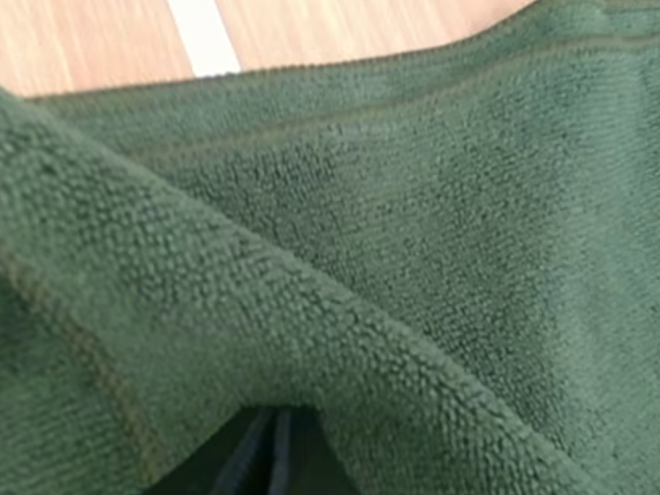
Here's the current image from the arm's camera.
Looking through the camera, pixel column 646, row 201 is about 7.6 inches away.
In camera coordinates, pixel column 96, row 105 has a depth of 5.6 inches.
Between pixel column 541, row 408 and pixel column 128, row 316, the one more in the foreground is pixel column 128, row 316.
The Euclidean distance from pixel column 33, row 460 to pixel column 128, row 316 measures 1.3 inches.
